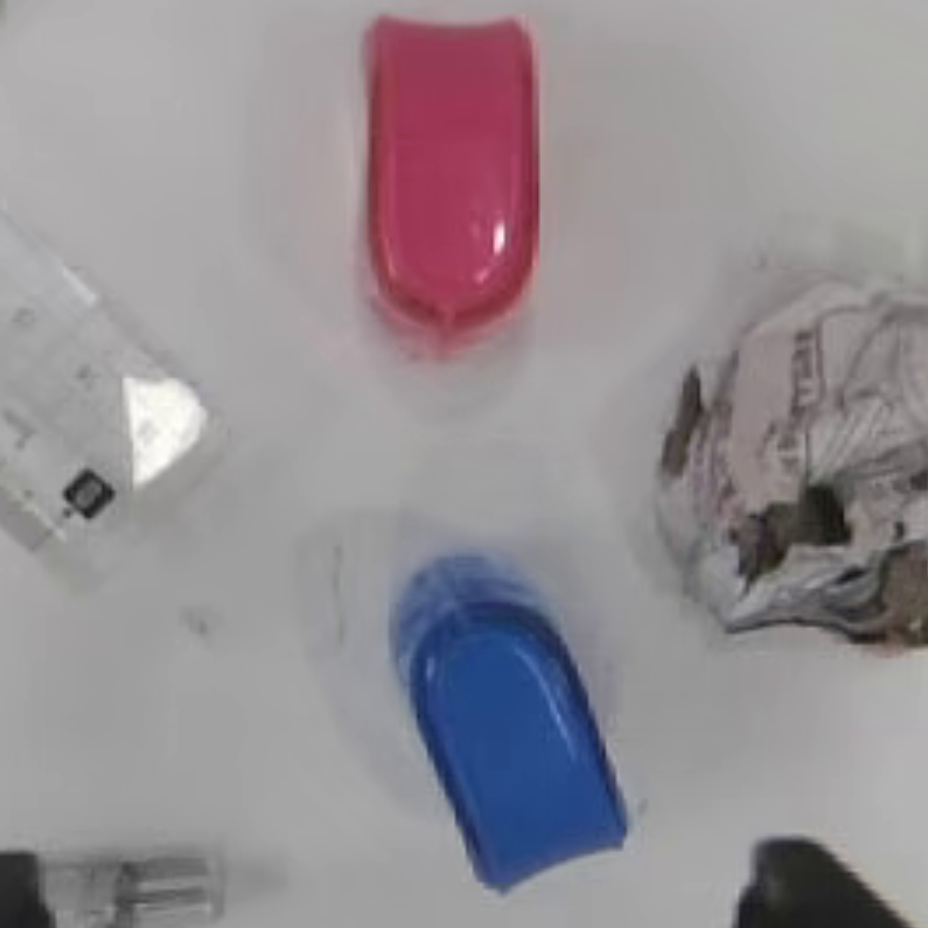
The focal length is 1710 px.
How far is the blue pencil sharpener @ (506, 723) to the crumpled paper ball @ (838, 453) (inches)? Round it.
approximately 2 in
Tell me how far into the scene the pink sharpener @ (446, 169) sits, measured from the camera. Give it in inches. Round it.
approximately 7 in
